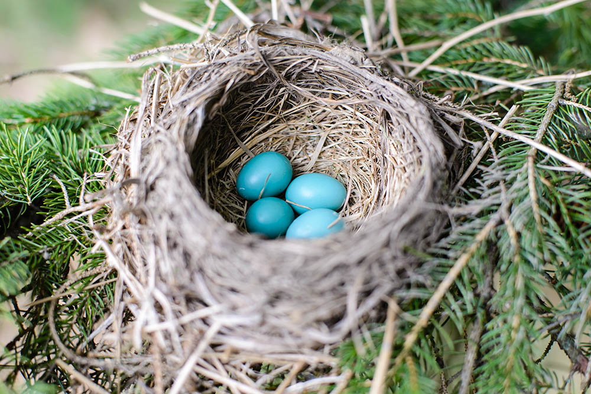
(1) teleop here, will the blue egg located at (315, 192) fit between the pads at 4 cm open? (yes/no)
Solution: yes
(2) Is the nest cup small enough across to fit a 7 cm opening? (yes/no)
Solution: no
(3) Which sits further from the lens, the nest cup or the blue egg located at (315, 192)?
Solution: the blue egg
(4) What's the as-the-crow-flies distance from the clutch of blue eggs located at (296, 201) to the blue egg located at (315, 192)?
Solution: 1.3 cm
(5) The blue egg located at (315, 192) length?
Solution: 3.0 cm
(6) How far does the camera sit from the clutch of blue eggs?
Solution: 24.4 cm
